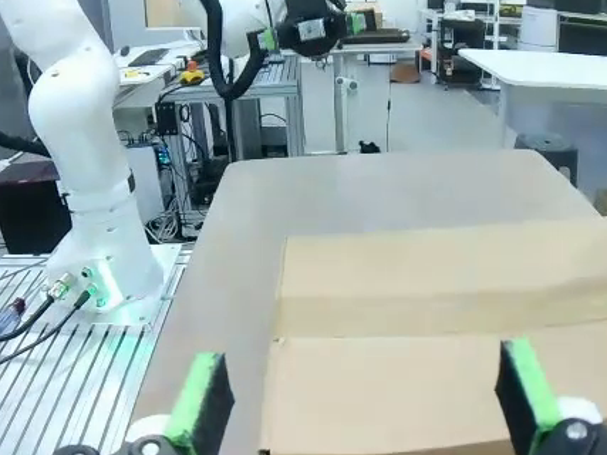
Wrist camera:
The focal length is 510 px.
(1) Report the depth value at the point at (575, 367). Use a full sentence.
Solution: In this image, the depth of the point at (575, 367) is roughly 290mm.
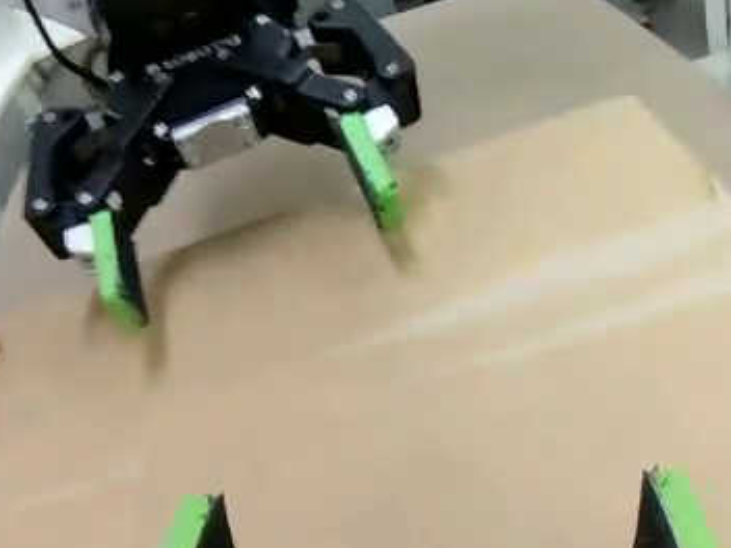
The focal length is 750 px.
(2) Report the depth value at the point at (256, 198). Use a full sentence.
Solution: In this image, the depth of the point at (256, 198) is roughly 505mm.
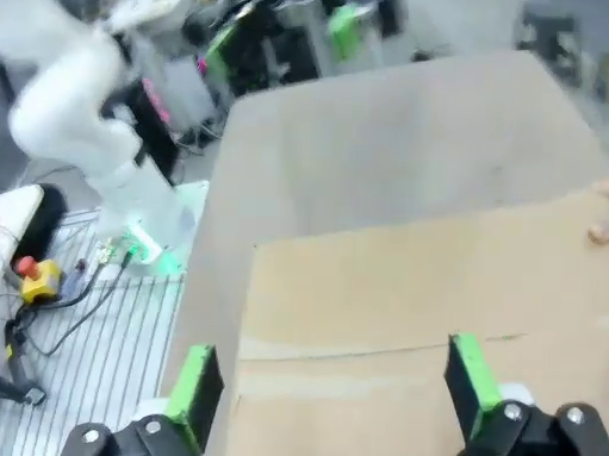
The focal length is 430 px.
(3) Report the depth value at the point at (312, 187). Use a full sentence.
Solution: In this image, the depth of the point at (312, 187) is roughly 592mm.
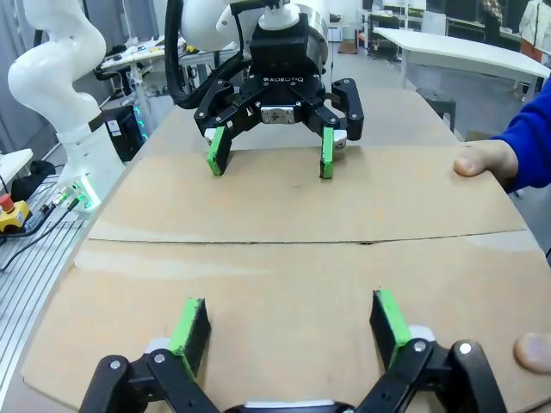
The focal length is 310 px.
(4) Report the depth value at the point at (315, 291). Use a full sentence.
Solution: In this image, the depth of the point at (315, 291) is roughly 156mm.
